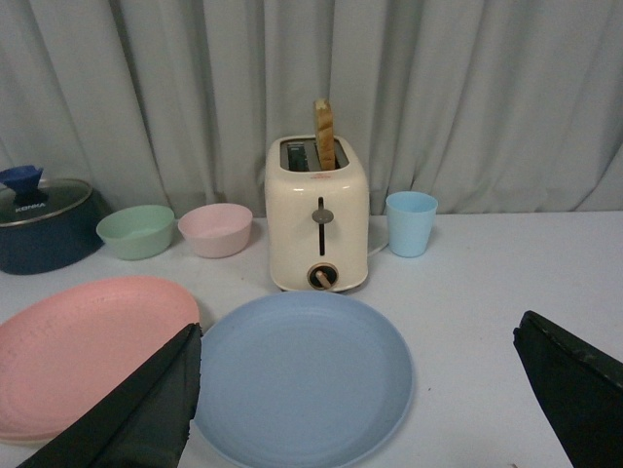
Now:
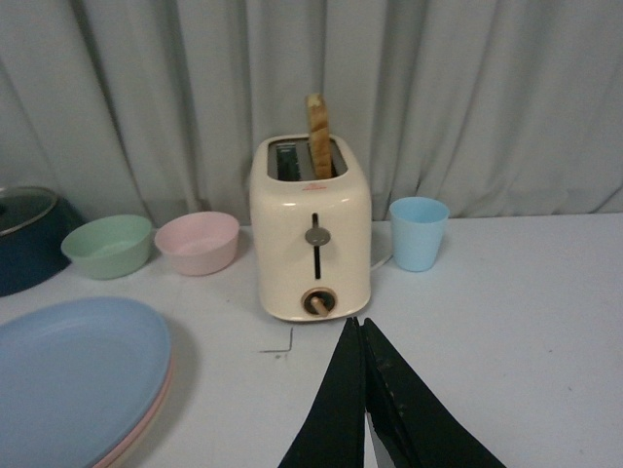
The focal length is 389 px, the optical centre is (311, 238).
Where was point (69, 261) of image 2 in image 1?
[102, 243]
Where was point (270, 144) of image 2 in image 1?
[281, 143]
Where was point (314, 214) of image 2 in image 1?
[320, 197]
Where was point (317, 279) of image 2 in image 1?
[322, 255]
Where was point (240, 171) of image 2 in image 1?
[254, 167]
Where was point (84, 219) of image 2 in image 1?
[113, 209]
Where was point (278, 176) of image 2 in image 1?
[289, 168]
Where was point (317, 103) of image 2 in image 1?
[324, 107]
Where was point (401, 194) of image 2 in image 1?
[397, 189]
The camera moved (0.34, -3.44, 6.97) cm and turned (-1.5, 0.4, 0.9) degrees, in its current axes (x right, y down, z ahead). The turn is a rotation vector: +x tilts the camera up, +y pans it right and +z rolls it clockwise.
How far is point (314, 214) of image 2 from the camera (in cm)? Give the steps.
In image 1: (320, 197)
Lens distortion: small
Without the rotation = (320, 197) rotated by (1.5, -0.4, -0.9) degrees = (317, 187)
Parallax in y = 187 - 214 = -27 px
Pixels from centre = 187 - 238 = -51 px
Depth = (focal length * move down - pixels from centre * move ahead) / parallax = (389 * (-3.44) - (-51) * 6.97) / (-27) = (-1338.16 - (-355.47)) / (-27) = -982.69 / (-27) = 36.4 cm
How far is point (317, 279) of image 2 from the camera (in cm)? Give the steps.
In image 1: (322, 255)
Lens distortion: small
Without the rotation = (322, 255) rotated by (1.5, -0.4, -0.9) degrees = (319, 245)
Parallax in y = 245 - 279 = -34 px
Pixels from centre = 245 - 238 = 7 px
Depth = (focal length * move down - pixels from centre * move ahead) / parallax = (389 * (-3.44) - 7 * 6.97) / (-34) = (-1338.16 - 48.79) / (-34) = -1386.95 / (-34) = 40.8 cm
